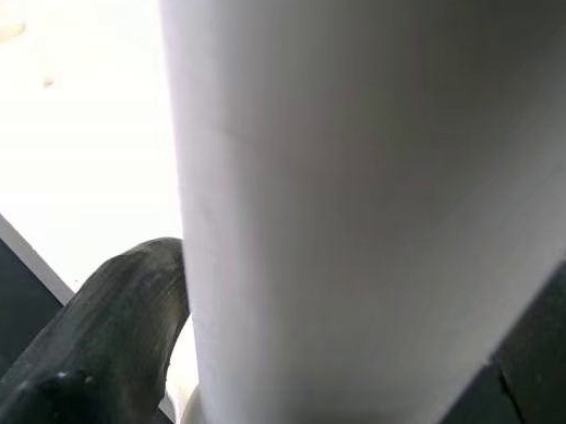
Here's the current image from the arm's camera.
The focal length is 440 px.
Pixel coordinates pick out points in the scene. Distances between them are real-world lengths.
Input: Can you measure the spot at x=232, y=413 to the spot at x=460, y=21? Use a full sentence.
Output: A string stretched from the spot at x=232, y=413 to the spot at x=460, y=21 would measure 2.5 inches.
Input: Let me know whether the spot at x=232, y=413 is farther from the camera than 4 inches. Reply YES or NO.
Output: NO
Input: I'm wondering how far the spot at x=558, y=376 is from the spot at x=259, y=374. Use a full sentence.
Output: Measured in 3D, the distance from the spot at x=259, y=374 to the spot at x=558, y=376 is 1.9 inches.
